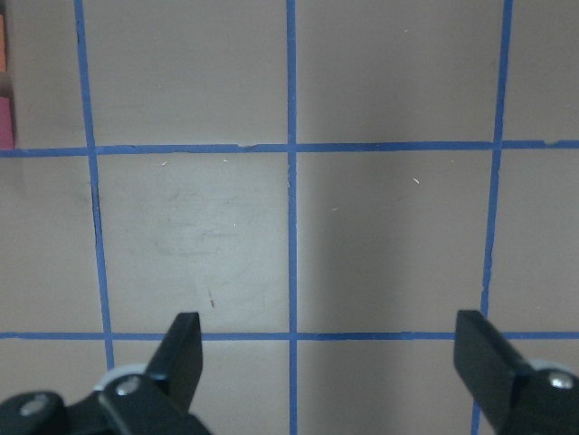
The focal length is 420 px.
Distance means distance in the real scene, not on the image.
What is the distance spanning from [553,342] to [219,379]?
431 millimetres

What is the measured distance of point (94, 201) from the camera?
51.7 centimetres

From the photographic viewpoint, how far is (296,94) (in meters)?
0.490

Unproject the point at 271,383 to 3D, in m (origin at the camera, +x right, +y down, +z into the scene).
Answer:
(-0.033, 0.219, 0.554)

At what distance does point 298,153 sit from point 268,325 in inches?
8.69

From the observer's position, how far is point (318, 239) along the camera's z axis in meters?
0.519

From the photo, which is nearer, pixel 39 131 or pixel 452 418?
pixel 39 131

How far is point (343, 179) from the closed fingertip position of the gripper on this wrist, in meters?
0.359

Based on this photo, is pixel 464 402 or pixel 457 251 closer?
pixel 457 251

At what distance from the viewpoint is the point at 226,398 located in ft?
1.835

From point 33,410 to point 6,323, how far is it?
56.8 centimetres

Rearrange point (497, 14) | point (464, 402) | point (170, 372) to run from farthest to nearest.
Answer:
point (464, 402)
point (497, 14)
point (170, 372)

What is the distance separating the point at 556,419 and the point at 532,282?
0.503 m

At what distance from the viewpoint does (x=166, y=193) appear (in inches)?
20.21

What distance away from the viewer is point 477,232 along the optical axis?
513 millimetres

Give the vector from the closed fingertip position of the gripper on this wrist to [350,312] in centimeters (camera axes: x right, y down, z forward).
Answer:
(5.6, 8.3, 37.5)

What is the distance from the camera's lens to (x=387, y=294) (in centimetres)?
52.9

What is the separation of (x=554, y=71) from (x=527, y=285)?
254mm

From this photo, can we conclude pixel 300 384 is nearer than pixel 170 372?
No

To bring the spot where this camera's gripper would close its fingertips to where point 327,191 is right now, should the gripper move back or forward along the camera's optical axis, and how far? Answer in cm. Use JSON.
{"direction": "forward", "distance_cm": 35.0}

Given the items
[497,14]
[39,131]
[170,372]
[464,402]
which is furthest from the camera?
[464,402]

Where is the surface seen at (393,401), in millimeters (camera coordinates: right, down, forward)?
(126, 244, 555)

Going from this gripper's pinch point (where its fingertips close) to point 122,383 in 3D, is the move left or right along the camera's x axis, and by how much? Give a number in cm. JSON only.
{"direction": "left", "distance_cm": 5.2}

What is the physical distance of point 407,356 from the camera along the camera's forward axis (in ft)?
1.783

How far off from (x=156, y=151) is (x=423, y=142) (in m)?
0.317

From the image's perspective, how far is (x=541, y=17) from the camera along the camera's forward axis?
470 millimetres

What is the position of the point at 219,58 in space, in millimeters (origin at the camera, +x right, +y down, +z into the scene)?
(-89, -180, 485)
